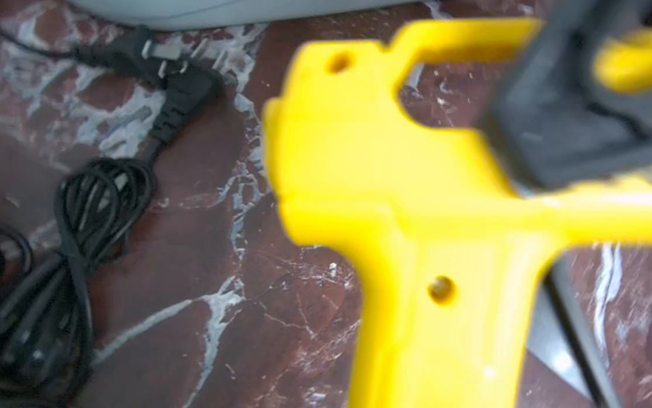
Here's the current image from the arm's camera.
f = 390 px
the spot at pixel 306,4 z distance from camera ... 24.8 cm.
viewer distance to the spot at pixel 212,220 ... 20.9 cm.
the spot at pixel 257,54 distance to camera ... 25.4 cm.
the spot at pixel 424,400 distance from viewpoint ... 6.1 cm.
